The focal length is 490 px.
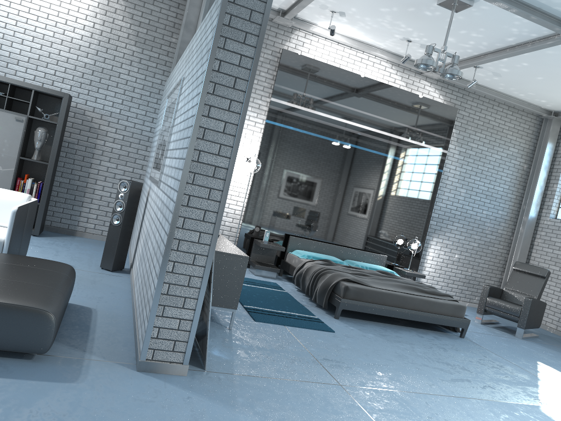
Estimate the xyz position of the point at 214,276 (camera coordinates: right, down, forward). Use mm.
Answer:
(-580, 580, 4266)

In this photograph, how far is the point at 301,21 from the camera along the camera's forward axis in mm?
7560

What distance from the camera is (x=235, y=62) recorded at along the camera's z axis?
3056 mm

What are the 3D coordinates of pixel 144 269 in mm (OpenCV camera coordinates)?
(-1157, 505, 4127)

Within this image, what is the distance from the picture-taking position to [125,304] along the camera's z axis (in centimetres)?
439

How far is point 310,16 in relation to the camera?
7344 millimetres

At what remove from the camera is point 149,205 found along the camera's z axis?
5.06 meters

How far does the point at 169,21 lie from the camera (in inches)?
282

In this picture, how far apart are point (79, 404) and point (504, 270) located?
29.4ft

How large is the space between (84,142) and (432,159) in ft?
18.9

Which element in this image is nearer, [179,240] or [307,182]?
[179,240]

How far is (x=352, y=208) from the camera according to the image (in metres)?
8.25

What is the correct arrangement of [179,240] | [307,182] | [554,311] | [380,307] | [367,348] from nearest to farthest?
[179,240] < [367,348] < [380,307] < [307,182] < [554,311]

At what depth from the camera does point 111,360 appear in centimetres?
313

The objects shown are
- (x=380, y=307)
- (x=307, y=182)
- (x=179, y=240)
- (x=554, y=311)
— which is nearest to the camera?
(x=179, y=240)

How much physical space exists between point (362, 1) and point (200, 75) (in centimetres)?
399

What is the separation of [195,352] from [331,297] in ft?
8.67

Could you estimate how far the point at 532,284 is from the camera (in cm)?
788

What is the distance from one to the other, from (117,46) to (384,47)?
418cm

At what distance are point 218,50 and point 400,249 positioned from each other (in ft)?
21.0

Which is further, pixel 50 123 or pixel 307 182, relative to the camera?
pixel 307 182

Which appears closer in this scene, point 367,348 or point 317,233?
point 367,348

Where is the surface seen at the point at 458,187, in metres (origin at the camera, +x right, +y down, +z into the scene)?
(3.32, -0.43, 9.05)
